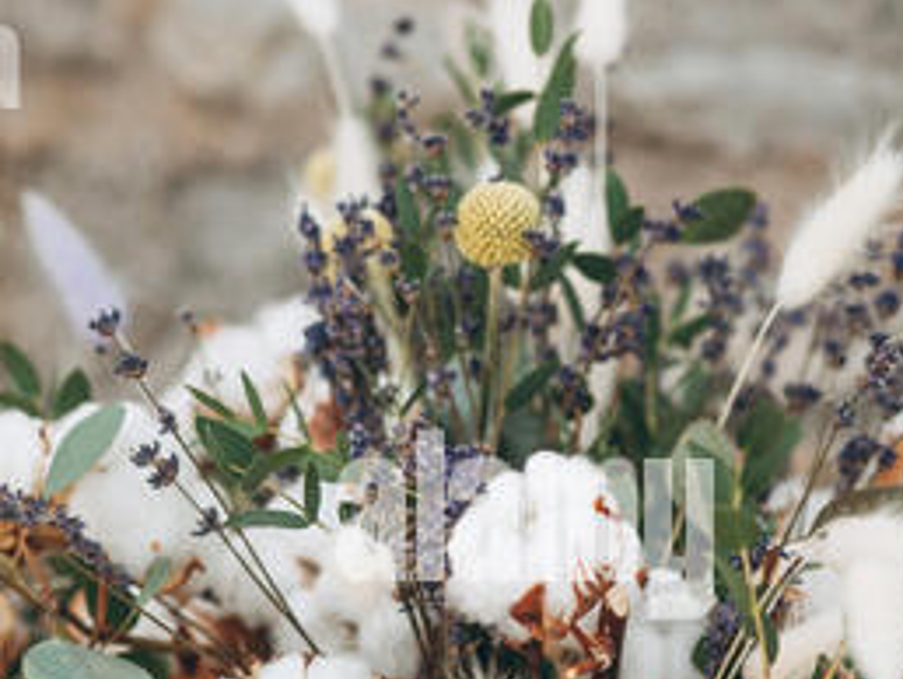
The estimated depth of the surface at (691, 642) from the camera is 0.804 metres.
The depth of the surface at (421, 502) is 0.770 metres.
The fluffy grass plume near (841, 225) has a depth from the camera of 0.762 metres.
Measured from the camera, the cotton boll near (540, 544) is 0.755 metres away.
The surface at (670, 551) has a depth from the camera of 0.815 metres.
